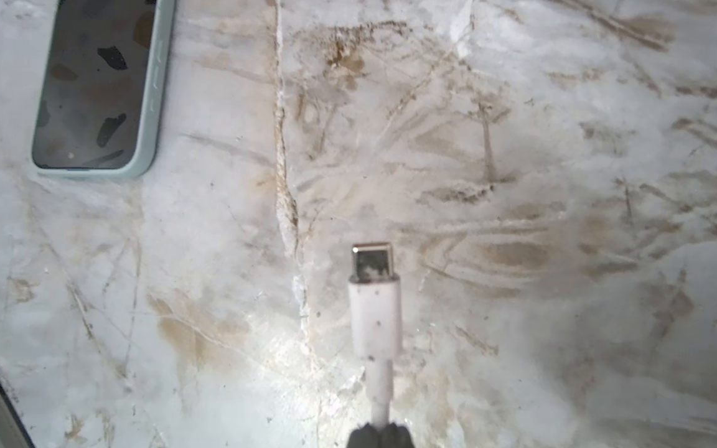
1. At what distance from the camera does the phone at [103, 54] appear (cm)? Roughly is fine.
23 centimeters or so.
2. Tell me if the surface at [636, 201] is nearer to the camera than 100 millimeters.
no
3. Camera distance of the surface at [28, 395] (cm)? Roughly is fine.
Somewhere near 23 centimeters.
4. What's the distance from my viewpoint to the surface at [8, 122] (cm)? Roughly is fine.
Roughly 26 centimeters.
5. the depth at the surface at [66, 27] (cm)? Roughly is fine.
The surface at [66, 27] sits about 24 centimeters away.
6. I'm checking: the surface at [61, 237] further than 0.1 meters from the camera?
yes
